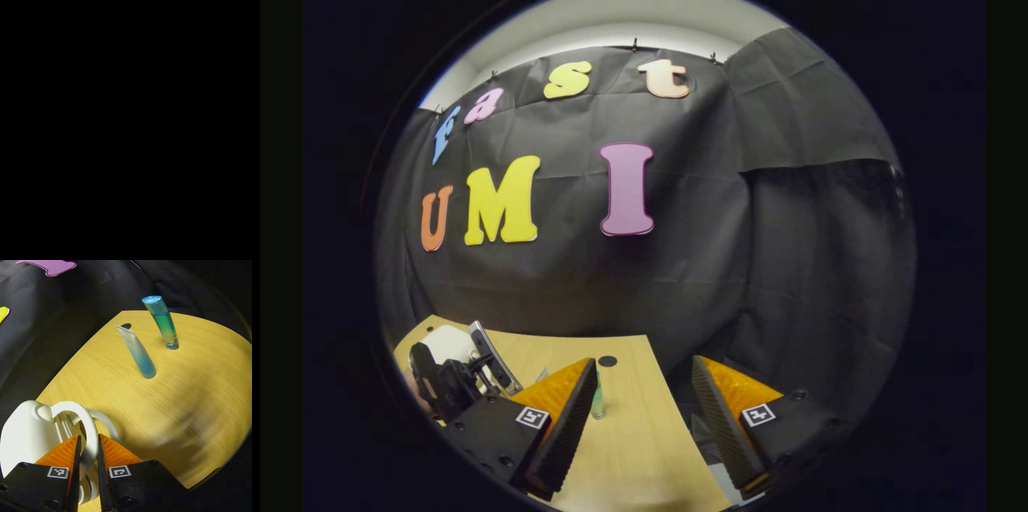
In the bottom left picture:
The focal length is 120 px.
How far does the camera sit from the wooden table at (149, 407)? about 21.2 cm
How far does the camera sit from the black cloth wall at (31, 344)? about 32.5 cm
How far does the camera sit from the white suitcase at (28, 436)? about 9.5 cm
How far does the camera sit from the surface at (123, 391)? about 25.2 cm
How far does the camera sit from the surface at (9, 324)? about 21.4 cm
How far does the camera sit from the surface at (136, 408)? about 22.1 cm
